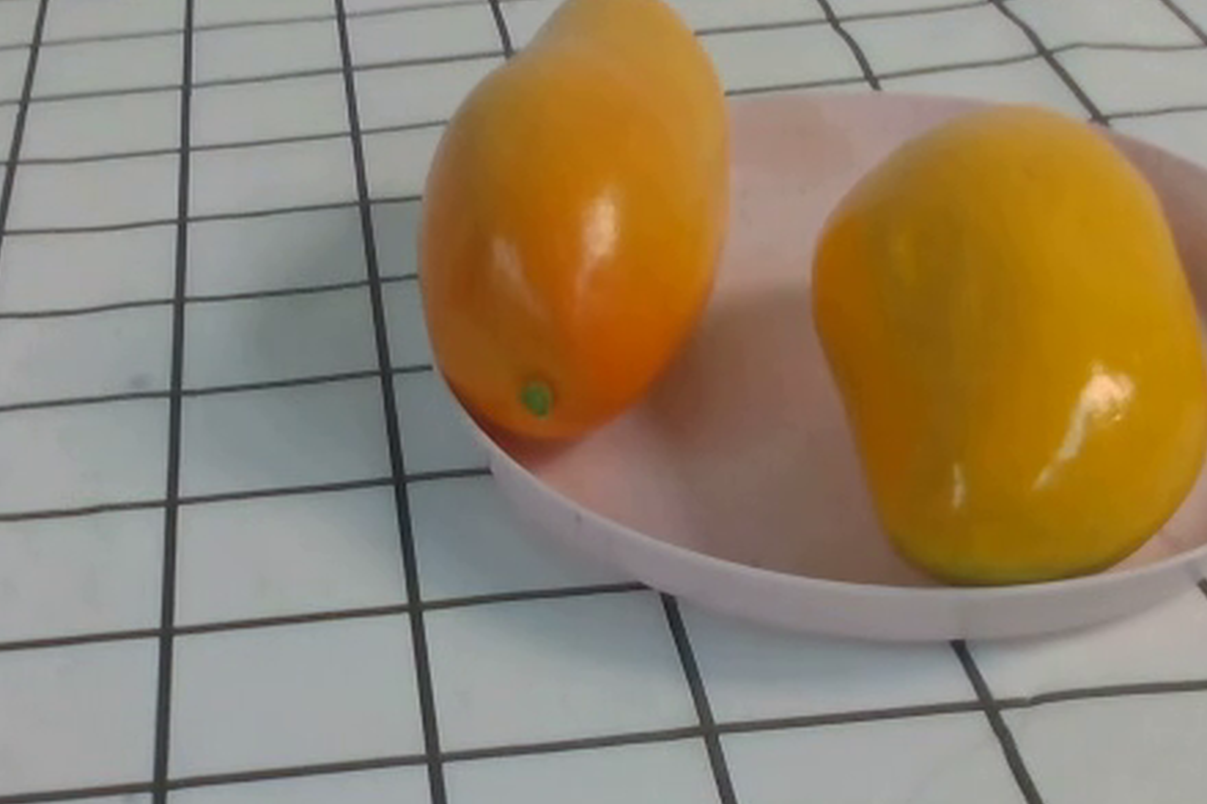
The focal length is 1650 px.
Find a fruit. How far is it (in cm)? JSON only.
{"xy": [577, 182], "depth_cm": 30.8}
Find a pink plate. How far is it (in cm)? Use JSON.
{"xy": [722, 495], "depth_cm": 33.3}
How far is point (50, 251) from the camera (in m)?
0.431
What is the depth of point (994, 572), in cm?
28.5
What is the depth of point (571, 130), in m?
0.313
